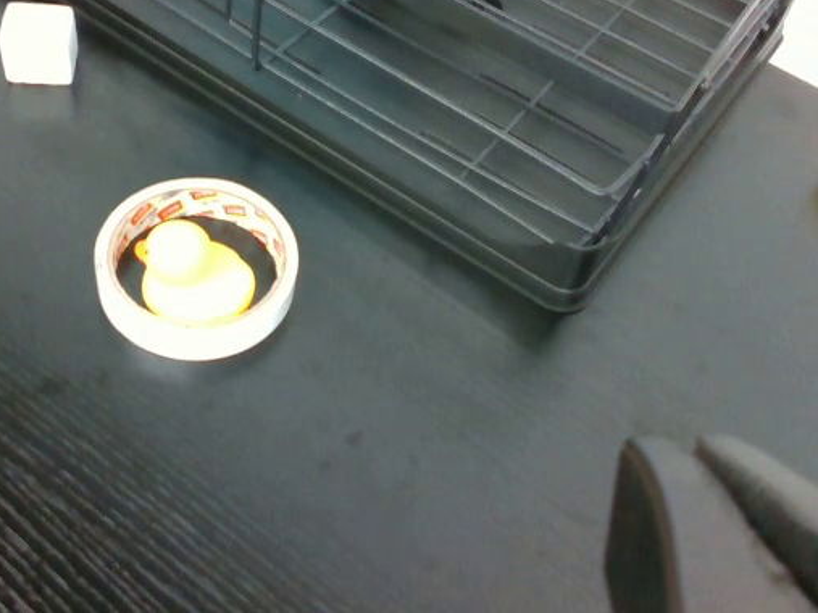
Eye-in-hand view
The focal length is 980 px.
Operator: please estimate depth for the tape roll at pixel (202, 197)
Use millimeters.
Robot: ~488 mm
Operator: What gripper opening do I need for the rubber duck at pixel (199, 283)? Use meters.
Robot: ~0.052 m
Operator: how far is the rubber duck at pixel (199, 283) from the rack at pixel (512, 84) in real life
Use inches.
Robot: ~9.5 in
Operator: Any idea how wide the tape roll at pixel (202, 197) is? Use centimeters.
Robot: ~9.2 cm
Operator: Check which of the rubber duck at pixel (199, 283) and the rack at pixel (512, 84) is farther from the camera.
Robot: the rack
